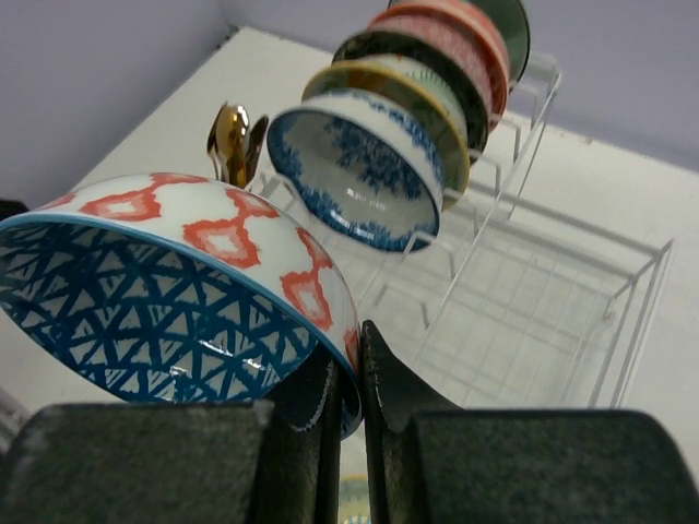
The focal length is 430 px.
What is the distance between the camera and the point at column 419, row 397?
A) 8.2cm
B) 5.4cm
C) 2.3cm
D) 3.5cm
-> A) 8.2cm
The point at column 178, row 428 — depth?
A) 2.1cm
B) 5.4cm
C) 3.3cm
-> C) 3.3cm
How far from the camera would you say the point at column 359, row 392 is?
A) 11.5cm
B) 20.0cm
-> A) 11.5cm
What's the depth of the point at column 495, row 36 in this frame?
A) 15.7cm
B) 45.0cm
C) 26.6cm
-> C) 26.6cm
Which is closer to where the photo was taken from, the point at column 589, row 55 or the point at column 55, row 266?
A) the point at column 589, row 55
B) the point at column 55, row 266
-> B) the point at column 55, row 266
